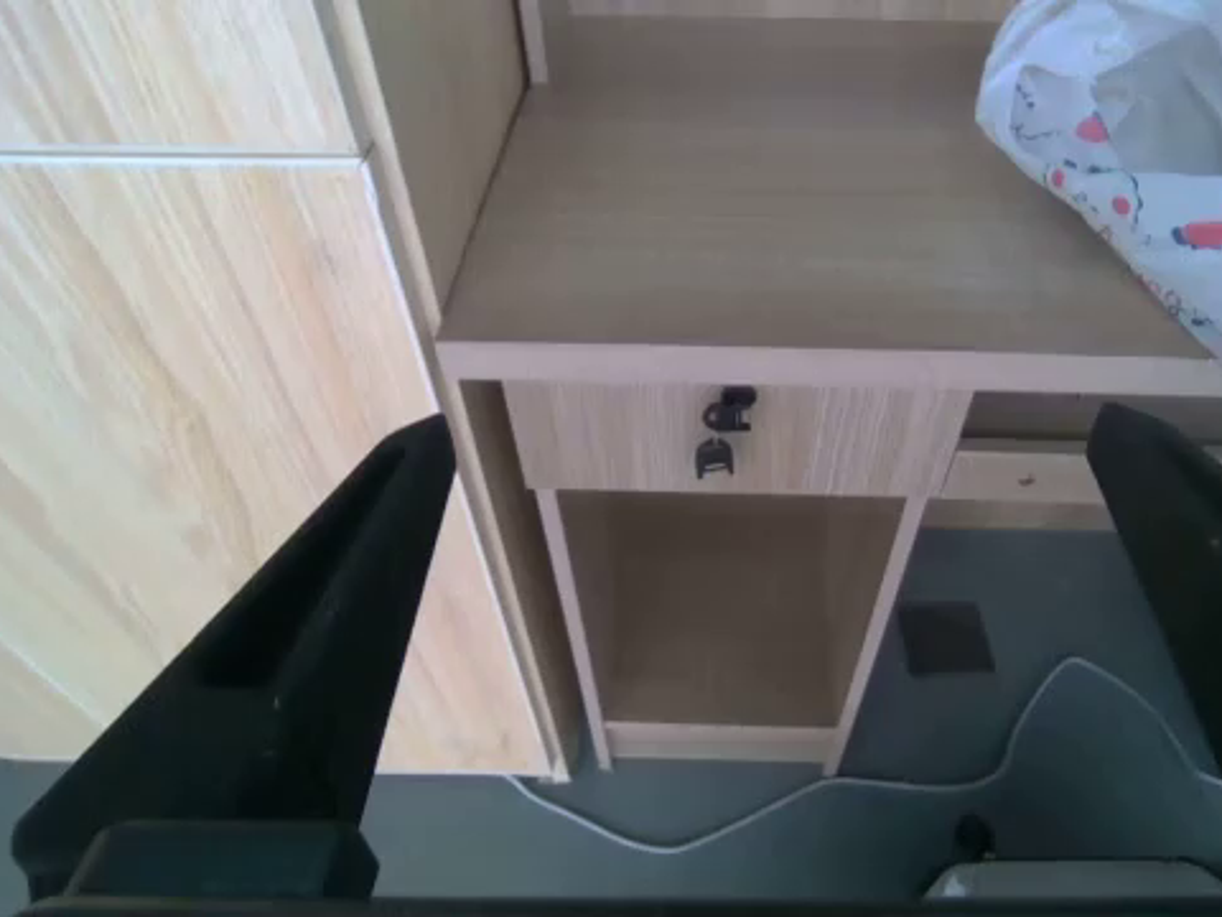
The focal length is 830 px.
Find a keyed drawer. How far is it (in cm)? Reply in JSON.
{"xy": [607, 436], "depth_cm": 55.0}
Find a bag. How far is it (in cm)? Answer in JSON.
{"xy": [1218, 141], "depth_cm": 58.3}
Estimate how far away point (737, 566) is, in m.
1.085
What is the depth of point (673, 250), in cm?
53.3
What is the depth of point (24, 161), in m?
0.401
